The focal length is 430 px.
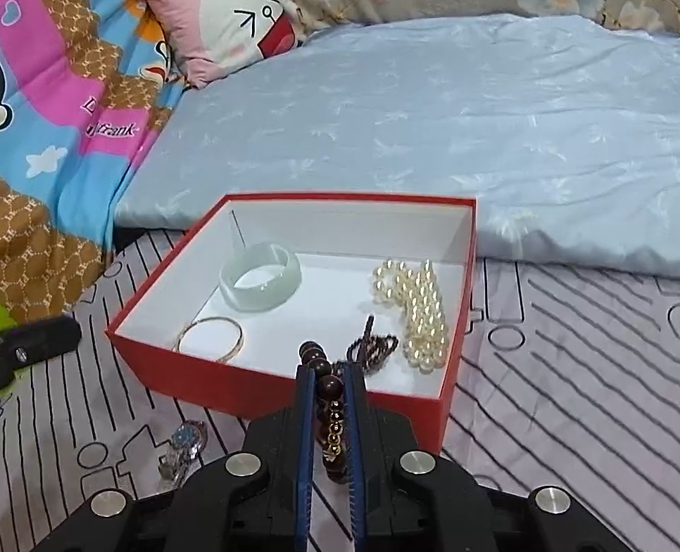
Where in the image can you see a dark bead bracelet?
(331, 411)

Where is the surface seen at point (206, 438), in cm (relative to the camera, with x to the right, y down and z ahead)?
(-8.9, 11.0, 27.1)

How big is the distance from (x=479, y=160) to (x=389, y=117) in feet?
0.552

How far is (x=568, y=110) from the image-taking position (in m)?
0.499

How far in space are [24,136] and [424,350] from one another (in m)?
0.593

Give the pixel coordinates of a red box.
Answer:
(286,396)

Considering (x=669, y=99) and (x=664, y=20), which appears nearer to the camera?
(x=669, y=99)

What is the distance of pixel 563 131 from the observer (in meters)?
0.453

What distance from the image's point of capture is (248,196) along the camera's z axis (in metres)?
0.393

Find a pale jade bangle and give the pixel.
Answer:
(261, 274)

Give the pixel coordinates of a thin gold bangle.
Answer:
(208, 337)

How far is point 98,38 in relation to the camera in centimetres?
64.1

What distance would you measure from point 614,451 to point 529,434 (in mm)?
57

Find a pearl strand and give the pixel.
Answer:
[415,312]

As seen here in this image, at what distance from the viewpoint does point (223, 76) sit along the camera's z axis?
85.9cm

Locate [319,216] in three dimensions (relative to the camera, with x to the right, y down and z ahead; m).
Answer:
(-0.018, -0.052, 0.377)

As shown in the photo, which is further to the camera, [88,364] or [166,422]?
[88,364]

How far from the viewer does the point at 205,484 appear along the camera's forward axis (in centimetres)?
6.9

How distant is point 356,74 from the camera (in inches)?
28.13

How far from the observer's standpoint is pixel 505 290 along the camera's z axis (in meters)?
0.328

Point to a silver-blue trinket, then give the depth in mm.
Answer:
(184, 442), 266 mm

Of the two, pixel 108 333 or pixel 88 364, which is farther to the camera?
pixel 88 364

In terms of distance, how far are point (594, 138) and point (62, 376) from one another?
613 millimetres
